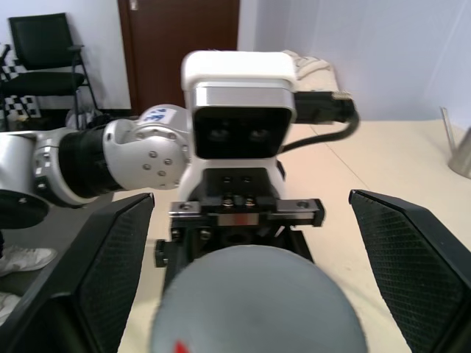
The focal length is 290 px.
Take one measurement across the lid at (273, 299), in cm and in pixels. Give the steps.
True span: about 4.8 cm
Opposite edges: (163, 299), (346, 299)
Apparent span = 346 - 163 = 183 px
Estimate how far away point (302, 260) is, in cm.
7.9
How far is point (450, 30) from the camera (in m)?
0.697
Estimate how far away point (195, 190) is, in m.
0.150
